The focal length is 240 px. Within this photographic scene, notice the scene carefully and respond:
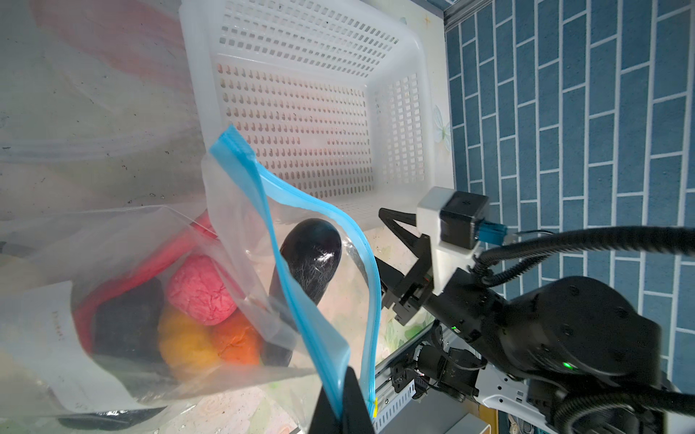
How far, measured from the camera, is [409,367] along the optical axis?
0.557 metres

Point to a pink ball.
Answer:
[199,289]

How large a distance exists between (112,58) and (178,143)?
88 mm

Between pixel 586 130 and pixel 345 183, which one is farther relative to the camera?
pixel 586 130

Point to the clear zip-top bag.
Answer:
(241, 210)

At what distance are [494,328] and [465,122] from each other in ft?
2.154

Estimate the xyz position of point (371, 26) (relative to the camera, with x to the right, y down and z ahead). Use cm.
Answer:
(4.4, -26.3, 32.4)

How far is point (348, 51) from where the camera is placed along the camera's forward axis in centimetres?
36.0

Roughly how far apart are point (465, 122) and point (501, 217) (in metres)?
0.269

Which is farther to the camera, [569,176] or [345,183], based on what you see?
[569,176]

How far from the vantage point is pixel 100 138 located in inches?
9.56

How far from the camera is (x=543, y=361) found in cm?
16.5

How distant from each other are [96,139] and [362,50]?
13.67 inches

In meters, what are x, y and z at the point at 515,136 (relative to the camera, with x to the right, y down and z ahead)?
(0.446, -0.236, 0.610)

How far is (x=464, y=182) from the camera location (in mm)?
728

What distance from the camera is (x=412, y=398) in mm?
582

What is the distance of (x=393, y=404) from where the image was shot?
53.8cm

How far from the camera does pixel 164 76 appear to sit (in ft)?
0.893

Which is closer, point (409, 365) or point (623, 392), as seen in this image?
point (623, 392)
